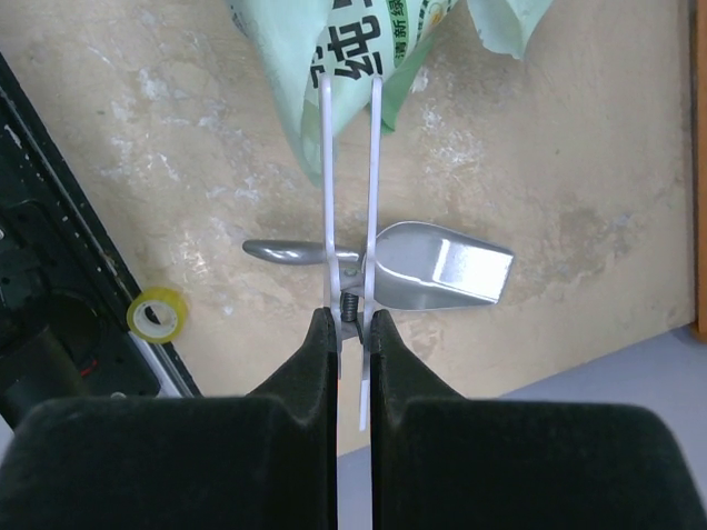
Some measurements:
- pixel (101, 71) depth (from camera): 0.323 metres
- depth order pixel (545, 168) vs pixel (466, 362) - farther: pixel (466, 362)
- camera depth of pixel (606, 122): 0.388 metres
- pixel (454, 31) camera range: 0.345 metres
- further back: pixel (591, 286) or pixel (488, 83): pixel (591, 286)
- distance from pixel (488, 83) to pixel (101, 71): 0.302 metres
